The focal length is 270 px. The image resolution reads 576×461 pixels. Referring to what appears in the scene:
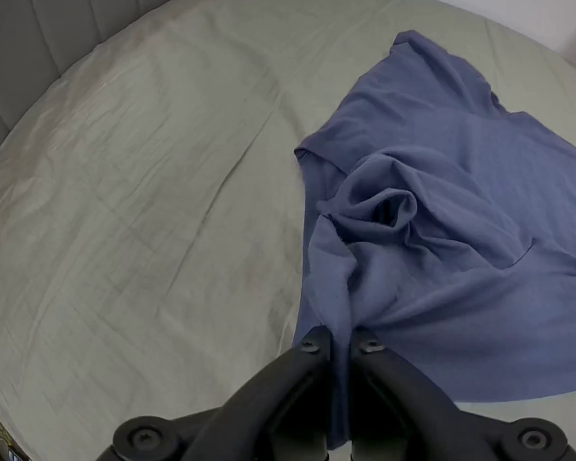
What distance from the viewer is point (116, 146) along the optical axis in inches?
10.40

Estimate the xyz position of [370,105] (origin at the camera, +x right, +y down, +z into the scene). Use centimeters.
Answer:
(8.4, -13.3, 25.8)

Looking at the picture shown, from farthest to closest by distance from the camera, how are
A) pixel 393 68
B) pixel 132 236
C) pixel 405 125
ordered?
pixel 393 68 > pixel 405 125 > pixel 132 236

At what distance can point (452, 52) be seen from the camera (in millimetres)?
352

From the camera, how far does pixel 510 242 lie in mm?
167

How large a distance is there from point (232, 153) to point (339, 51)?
0.791 feet

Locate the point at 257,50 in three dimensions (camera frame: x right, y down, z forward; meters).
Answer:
(-0.055, -0.260, 0.340)

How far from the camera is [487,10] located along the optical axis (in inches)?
20.19

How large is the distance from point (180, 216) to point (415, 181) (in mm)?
188

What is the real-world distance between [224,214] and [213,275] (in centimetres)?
5.1

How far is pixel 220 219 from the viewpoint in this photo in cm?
21.4

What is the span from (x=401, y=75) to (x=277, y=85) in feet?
0.518

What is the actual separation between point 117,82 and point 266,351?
432 millimetres

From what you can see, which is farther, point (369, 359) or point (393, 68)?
point (393, 68)

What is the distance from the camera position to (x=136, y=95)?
0.308 meters

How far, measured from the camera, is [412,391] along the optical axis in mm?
61

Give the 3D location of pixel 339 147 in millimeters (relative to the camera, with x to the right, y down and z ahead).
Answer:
(44, -73, 228)

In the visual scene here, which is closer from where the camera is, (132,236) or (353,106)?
(132,236)

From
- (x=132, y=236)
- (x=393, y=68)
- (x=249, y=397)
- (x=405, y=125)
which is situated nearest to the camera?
(x=249, y=397)

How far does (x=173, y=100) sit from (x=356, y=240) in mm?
275

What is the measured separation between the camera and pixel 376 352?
0.083m

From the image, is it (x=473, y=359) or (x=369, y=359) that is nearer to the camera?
(x=369, y=359)

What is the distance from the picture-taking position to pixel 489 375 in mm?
142
